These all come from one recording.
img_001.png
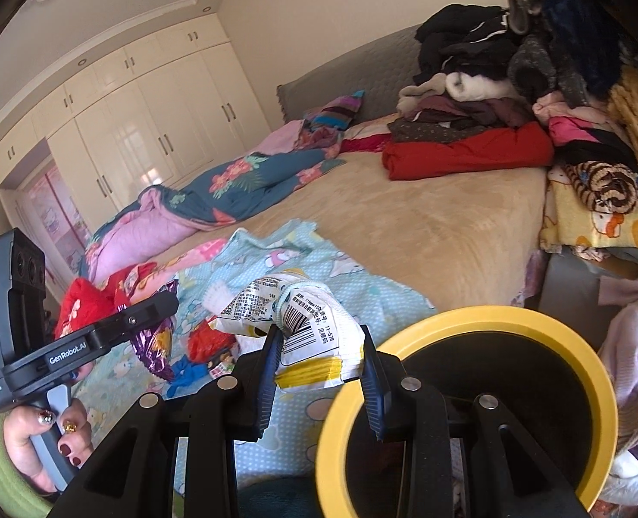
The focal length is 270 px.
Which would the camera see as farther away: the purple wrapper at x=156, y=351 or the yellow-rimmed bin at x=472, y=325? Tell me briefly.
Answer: That would be the yellow-rimmed bin.
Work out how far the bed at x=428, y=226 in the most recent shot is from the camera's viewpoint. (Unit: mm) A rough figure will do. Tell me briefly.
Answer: Looks like 464 mm.
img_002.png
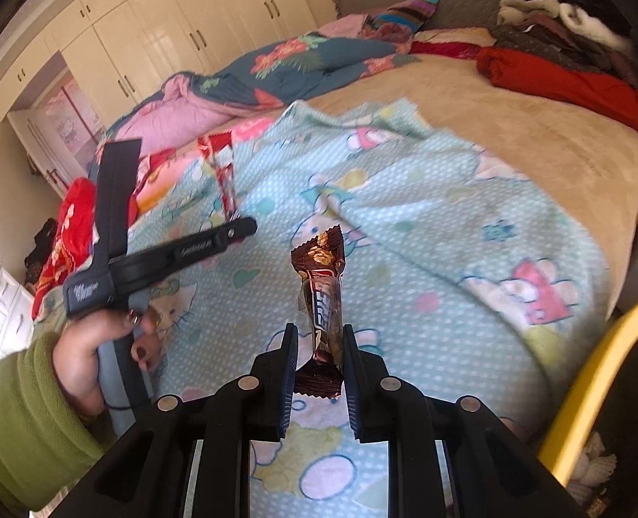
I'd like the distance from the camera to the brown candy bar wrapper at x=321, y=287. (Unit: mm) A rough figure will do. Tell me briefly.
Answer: That's 126 mm.
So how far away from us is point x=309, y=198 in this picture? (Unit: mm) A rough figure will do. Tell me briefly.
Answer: Depth: 273 mm.
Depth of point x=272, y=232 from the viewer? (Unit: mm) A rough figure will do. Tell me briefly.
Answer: Approximately 276 mm.
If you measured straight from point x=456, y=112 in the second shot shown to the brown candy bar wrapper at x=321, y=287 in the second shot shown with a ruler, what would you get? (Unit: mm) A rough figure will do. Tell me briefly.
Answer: It comes to 421 mm.
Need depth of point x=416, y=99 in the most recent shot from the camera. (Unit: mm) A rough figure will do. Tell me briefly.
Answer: The depth is 445 mm.
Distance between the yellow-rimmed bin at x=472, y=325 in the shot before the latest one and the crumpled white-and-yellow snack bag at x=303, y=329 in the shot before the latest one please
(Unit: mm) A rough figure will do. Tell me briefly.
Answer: That's roughly 216 mm.
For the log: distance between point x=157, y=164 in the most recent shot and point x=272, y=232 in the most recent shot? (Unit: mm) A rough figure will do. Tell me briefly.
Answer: About 452 mm, straight-line.
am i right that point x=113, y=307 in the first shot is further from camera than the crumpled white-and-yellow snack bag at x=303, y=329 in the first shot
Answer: yes
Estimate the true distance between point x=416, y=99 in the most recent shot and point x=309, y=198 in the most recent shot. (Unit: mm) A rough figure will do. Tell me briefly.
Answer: 378 mm or so.
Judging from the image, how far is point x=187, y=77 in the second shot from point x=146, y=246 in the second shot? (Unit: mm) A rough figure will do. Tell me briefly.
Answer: They're about 1025 mm apart.
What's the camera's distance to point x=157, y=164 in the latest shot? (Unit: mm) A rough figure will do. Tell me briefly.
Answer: About 513 mm from the camera.
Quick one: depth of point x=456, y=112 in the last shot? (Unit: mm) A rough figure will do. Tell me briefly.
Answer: That's 356 mm.
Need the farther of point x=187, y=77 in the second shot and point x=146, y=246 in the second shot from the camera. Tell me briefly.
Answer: Probably point x=187, y=77 in the second shot.
